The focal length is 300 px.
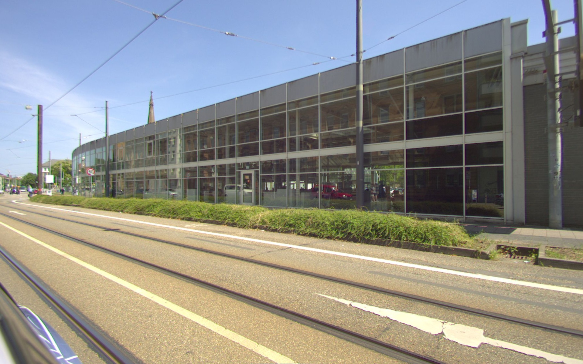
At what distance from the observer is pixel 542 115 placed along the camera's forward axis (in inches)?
390

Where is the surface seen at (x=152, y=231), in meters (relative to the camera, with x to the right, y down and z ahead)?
(-4.69, 1.72, 10.53)

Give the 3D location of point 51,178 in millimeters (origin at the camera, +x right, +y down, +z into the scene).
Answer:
(-40338, -429, 51810)

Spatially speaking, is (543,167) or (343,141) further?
(343,141)

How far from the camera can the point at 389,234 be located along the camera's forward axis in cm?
791

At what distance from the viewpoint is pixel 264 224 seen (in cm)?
1095

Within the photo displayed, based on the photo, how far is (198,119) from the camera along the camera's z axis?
73.7 ft

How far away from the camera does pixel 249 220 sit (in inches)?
450

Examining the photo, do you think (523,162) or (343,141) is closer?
(523,162)

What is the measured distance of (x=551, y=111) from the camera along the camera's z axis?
9372 millimetres

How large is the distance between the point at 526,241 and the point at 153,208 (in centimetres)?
1618

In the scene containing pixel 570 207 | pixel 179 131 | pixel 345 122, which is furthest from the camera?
pixel 179 131

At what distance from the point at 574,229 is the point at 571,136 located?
111 inches

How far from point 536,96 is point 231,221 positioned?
452 inches

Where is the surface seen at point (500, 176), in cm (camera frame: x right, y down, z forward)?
(749, -15, 1062)

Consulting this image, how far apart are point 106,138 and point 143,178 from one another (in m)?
7.57

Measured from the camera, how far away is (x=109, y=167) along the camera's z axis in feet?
111

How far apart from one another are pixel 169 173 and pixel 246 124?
890 centimetres

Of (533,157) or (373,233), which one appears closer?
(373,233)

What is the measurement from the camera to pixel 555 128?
9.00 meters

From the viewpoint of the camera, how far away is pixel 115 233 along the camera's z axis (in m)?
10.1

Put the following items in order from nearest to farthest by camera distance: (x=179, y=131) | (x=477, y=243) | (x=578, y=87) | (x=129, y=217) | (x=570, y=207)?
1. (x=477, y=243)
2. (x=578, y=87)
3. (x=570, y=207)
4. (x=129, y=217)
5. (x=179, y=131)

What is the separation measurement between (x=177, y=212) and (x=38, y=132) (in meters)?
39.9
